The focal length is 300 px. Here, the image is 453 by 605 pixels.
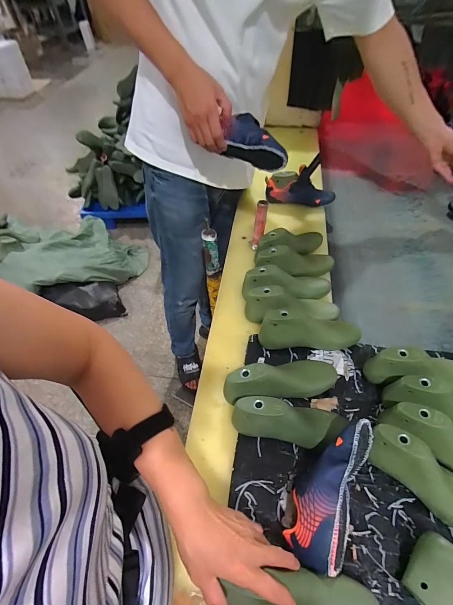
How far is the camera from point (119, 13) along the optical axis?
759 mm

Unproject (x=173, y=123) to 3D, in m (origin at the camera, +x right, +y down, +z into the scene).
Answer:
(-0.116, -0.386, 0.790)

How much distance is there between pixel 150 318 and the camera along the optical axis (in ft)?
5.56

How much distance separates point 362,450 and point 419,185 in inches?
44.00

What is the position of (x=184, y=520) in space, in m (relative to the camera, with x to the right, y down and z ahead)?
(-0.043, 0.231, 0.282)

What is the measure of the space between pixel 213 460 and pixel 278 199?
81.6 cm

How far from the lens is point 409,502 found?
0.39 meters

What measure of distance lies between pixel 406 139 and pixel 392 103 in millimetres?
258

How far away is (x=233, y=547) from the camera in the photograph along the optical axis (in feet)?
0.90

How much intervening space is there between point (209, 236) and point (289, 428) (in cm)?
54.9

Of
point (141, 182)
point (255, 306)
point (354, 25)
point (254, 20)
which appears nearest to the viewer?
point (255, 306)

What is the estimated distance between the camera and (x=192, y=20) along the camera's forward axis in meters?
0.70

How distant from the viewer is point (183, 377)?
1.34 meters

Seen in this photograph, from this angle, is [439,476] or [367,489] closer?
[439,476]

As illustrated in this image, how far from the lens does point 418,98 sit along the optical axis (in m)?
1.00

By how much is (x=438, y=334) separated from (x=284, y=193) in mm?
598

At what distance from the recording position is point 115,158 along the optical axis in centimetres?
216.1

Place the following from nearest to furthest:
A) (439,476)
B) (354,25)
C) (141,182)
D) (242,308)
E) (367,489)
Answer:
(439,476) < (367,489) < (242,308) < (354,25) < (141,182)

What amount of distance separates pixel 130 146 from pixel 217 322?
0.52 metres

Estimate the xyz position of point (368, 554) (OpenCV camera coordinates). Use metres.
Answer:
(0.195, 0.345, 0.346)

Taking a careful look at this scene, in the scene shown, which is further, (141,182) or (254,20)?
(141,182)

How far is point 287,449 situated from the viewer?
1.491ft

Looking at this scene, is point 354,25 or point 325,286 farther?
point 354,25
